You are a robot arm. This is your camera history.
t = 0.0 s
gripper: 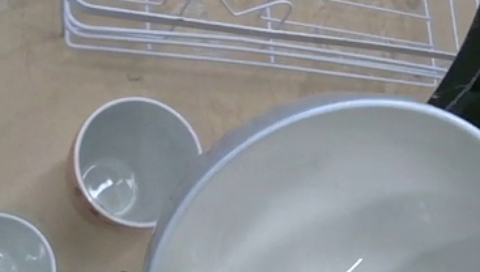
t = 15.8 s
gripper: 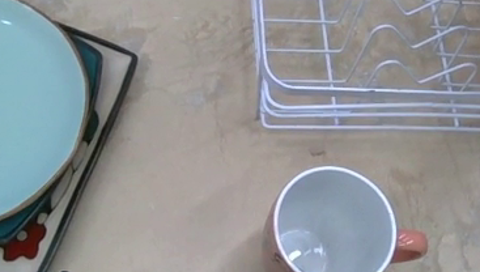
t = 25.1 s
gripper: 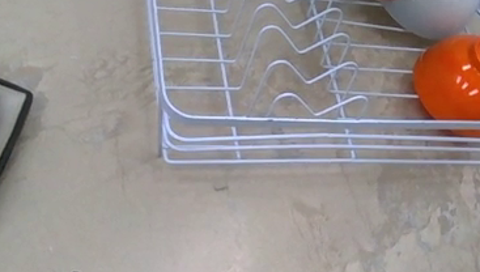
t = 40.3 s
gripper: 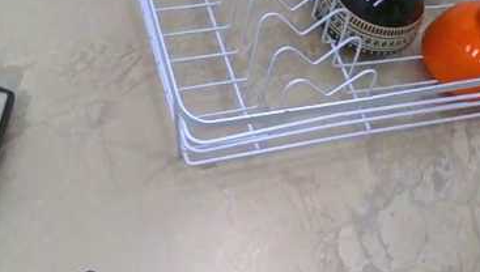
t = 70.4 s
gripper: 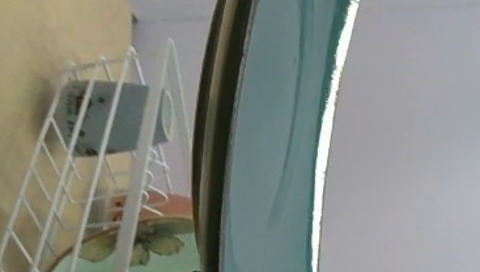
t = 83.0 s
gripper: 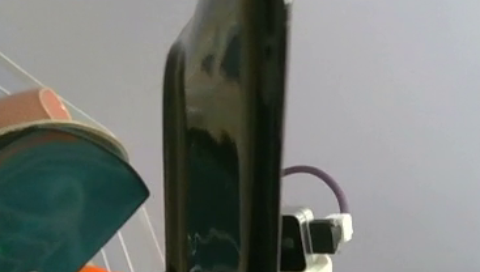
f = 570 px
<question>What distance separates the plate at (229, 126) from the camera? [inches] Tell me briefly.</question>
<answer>About 3.4in from the camera.</answer>
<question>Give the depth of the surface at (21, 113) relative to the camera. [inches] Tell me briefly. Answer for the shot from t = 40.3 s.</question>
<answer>Looks like 19.1in.</answer>
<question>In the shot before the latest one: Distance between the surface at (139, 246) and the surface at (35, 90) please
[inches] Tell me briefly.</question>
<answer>About 6.6in, straight-line.</answer>
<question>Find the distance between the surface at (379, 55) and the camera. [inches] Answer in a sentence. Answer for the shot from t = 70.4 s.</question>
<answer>The surface at (379, 55) sits about 35.4in away.</answer>
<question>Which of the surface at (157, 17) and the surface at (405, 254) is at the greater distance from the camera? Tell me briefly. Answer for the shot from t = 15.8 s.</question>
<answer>The surface at (157, 17).</answer>
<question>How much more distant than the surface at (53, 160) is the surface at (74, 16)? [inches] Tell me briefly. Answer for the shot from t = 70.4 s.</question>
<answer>Close to 3.4in.</answer>
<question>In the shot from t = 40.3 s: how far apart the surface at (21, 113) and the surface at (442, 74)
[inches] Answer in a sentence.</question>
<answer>It's about 15.4in.</answer>
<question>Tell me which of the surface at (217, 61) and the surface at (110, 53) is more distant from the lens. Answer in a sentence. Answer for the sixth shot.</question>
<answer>It would be the surface at (110, 53).</answer>
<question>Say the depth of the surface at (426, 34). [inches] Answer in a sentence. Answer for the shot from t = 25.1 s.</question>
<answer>The depth is 24.4in.</answer>
